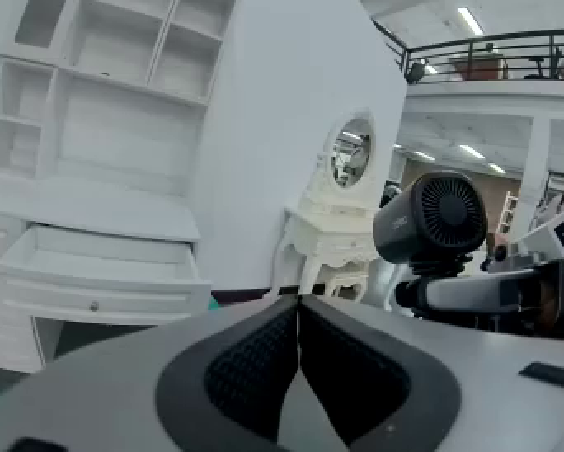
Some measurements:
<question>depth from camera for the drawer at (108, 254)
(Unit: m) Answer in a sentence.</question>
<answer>The drawer at (108, 254) sits about 0.81 m away.</answer>
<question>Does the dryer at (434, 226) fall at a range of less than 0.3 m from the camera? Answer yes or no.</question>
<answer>Yes.</answer>
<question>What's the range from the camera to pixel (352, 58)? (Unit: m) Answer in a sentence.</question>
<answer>The camera is 1.56 m from pixel (352, 58).</answer>
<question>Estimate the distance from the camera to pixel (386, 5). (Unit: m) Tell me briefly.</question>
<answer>3.51 m from the camera.</answer>
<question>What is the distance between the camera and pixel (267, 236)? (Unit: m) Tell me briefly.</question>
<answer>About 1.79 m.</answer>
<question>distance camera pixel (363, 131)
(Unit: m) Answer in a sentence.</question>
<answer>It's roughly 1.88 m from the lens.</answer>
